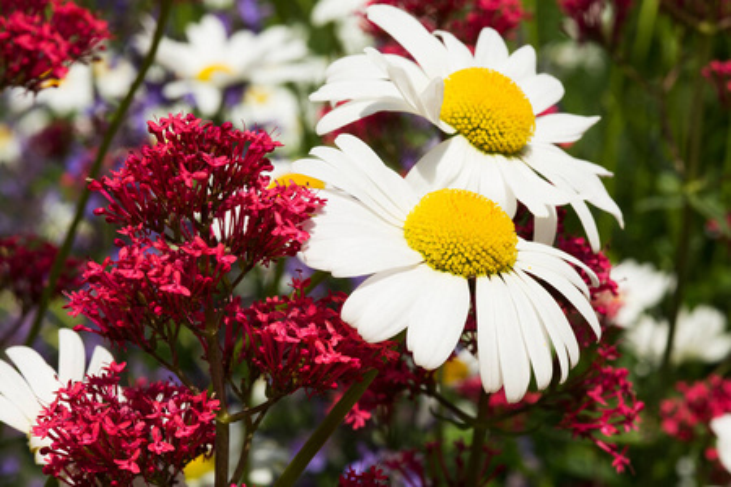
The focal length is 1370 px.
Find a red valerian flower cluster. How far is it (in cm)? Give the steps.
Location: (189, 232)
Edge pixels: (108, 336), (267, 135)
Span in pixels = √((267 - 108)² + (336 - 135)²) = 256 px
Physical span ≈ 4.2 cm
Depth = focal length × physical span / span in pixels = 1370 × 4.2 / 256 = 22.5 cm
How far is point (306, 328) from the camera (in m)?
0.223
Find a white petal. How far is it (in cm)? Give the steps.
Location: (510, 344)
Edge pixels: (499, 276), (519, 400)
Span in pixels = √((519 - 499)² + (400 - 276)²) = 126 px
Physical span ≈ 2.0 cm
Depth = focal length × physical span / span in pixels = 1370 × 2.0 / 126 = 21.7 cm
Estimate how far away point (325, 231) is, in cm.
23.2
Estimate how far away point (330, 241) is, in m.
0.230
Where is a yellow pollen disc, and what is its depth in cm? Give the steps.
Location: (462, 234)
Edge pixels: (406, 216), (517, 252)
Span in pixels = √((517 - 406)² + (252 - 216)²) = 117 px
Physical span ≈ 2.0 cm
Depth = focal length × physical span / span in pixels = 1370 × 2.0 / 117 = 23.4 cm
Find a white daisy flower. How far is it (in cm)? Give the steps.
Location: (441, 268)
Edge pixels: (294, 168), (577, 359)
Span in pixels = √((577 - 294)² + (359 - 168)²) = 341 px
Physical span ≈ 5.8 cm
Depth = focal length × physical span / span in pixels = 1370 × 5.8 / 341 = 23.3 cm
